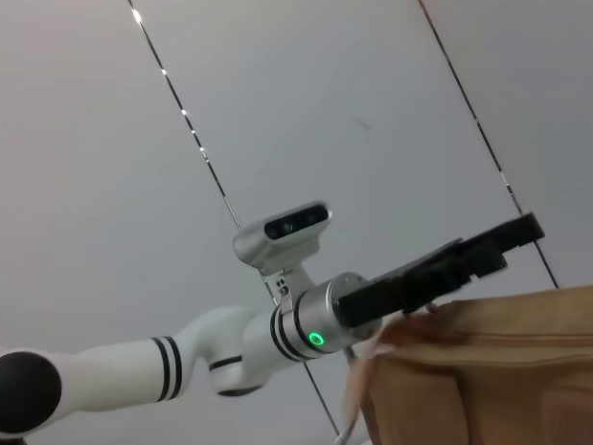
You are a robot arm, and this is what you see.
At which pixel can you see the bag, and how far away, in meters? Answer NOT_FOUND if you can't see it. [491, 375], 0.33m
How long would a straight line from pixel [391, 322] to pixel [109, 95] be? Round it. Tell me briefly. Looks like 0.59m.
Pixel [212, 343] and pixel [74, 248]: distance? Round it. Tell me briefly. Around 0.43m.
